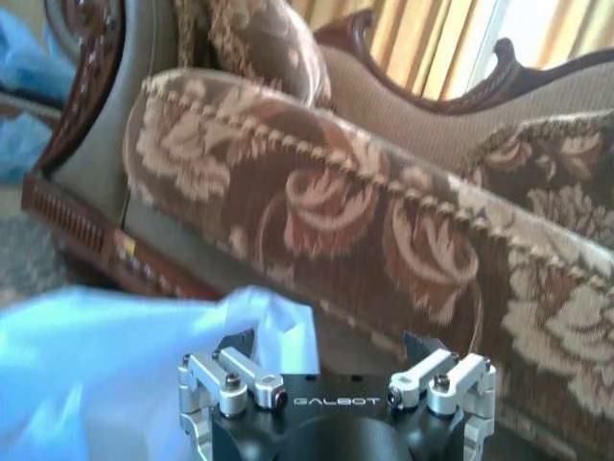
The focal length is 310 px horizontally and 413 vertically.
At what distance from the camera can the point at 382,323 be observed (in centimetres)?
44.1

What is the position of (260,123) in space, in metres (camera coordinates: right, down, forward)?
(-0.080, -0.136, 0.500)

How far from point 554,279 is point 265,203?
40.4 cm

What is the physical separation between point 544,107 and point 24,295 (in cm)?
167.5

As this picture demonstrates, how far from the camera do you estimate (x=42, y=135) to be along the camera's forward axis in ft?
3.279

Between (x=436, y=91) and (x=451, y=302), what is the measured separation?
1.670 m

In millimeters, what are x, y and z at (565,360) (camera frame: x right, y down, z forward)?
(323, 118, 390)

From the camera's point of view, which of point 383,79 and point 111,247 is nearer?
point 111,247

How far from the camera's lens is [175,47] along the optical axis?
0.632m

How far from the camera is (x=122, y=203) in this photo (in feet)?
2.168

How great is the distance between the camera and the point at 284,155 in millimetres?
482

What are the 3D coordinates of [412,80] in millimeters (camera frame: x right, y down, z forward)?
(616, -705, 1875)

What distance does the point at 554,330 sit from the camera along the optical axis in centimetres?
39.5

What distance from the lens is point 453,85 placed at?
180.2 cm

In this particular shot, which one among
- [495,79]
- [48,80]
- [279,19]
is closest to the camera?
[279,19]

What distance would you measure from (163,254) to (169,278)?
0.138 feet

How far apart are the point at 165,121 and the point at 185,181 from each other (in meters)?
0.088

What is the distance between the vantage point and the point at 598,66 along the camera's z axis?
1.191m

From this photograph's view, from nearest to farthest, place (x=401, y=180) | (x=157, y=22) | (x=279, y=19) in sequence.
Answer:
(x=401, y=180), (x=157, y=22), (x=279, y=19)

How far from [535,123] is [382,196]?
844mm

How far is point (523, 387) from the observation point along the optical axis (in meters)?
0.398

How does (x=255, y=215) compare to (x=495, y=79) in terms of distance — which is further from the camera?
(x=495, y=79)

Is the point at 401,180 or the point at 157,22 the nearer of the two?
the point at 401,180
